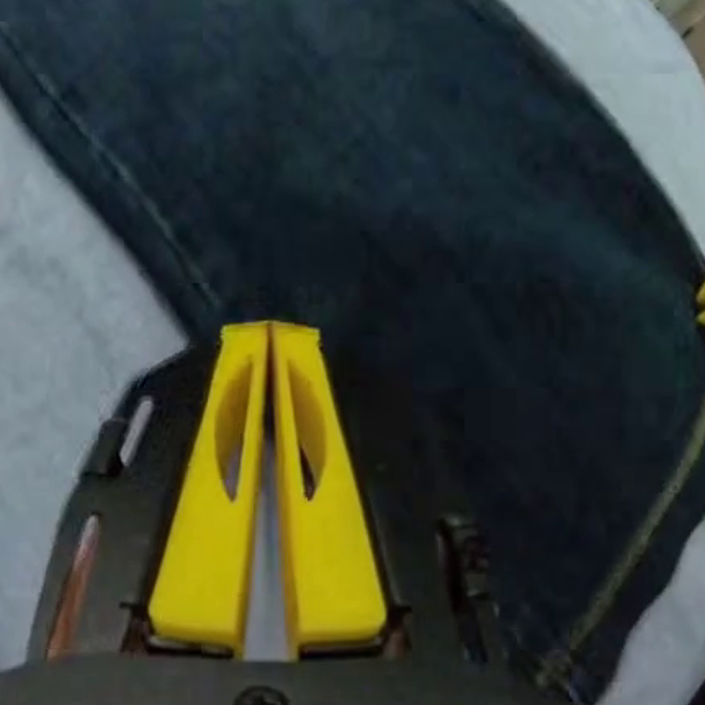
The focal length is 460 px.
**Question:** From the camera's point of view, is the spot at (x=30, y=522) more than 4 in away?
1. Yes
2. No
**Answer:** 1

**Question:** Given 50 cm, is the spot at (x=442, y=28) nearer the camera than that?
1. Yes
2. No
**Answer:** 1

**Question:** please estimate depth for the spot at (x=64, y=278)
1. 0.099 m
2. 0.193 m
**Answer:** 2

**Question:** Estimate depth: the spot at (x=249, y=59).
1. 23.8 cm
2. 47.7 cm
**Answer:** 1

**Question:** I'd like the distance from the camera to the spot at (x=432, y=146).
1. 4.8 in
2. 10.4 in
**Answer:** 2

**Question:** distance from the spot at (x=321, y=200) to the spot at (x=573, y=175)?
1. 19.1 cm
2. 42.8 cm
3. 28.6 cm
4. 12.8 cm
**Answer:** 1

